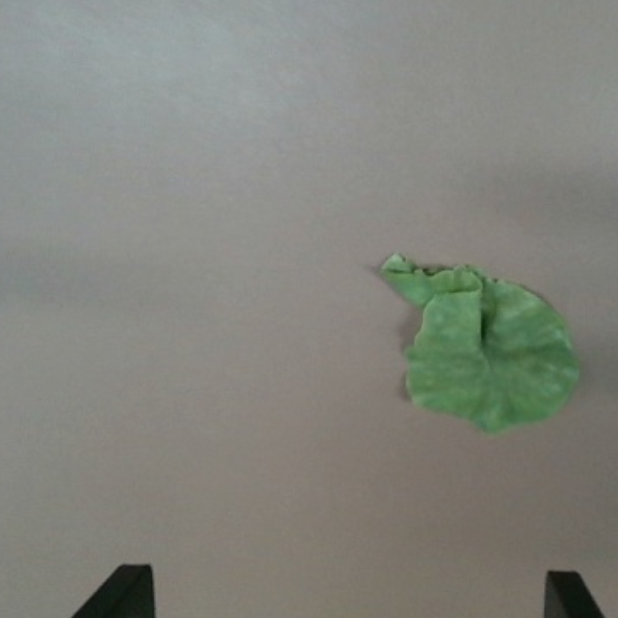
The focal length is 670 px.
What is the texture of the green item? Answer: It is wrinkled and folded, with wavy edges and mottled lighter patches.
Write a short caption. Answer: A single green leaf-like piece lies on a plain greyish-brown surface.
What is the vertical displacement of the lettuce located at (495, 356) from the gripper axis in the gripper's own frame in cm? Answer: 3.6 up
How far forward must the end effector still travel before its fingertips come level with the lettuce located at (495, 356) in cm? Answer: 27.6
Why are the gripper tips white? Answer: The gripper tips at the bottom edge are black, not white.
